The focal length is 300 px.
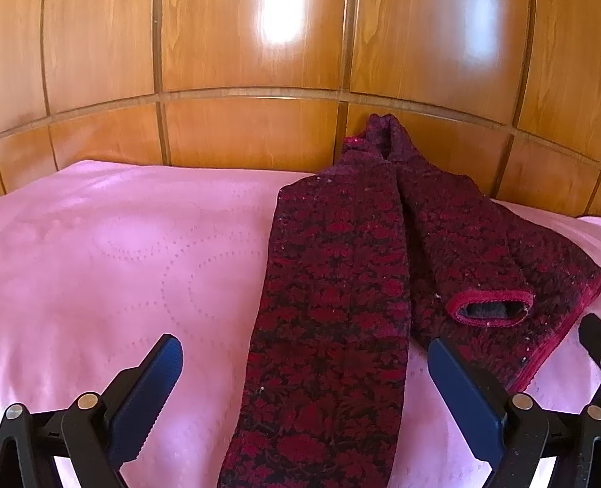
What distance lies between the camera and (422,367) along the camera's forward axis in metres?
0.214

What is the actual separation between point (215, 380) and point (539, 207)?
30.34 inches

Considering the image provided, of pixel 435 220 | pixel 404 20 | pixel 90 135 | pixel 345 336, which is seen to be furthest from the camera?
pixel 90 135

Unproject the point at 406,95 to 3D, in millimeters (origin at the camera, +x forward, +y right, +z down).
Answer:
(484, 192, -273)

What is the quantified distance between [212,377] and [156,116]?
0.535 metres

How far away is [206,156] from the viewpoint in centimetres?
57.5

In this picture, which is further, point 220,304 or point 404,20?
point 404,20

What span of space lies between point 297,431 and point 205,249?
228mm

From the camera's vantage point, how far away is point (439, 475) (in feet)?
0.461

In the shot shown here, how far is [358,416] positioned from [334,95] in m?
0.504

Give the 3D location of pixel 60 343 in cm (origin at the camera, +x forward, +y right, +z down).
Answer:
(21.0, -23.0, 9.3)

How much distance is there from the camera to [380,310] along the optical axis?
0.237 meters

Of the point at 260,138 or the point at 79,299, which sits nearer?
the point at 79,299

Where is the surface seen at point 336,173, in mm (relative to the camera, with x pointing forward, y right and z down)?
(429, 52, -103)

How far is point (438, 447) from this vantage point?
0.158 metres

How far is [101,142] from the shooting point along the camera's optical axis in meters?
0.556

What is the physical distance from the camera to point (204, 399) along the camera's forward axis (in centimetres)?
19.3

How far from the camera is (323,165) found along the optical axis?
577 mm

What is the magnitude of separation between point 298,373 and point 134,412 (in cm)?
14.5

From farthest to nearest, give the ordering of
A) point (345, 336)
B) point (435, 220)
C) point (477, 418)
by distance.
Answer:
point (435, 220), point (345, 336), point (477, 418)

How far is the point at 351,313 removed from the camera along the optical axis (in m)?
0.239

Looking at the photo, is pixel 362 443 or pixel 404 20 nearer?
pixel 362 443

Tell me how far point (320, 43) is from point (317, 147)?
0.201m
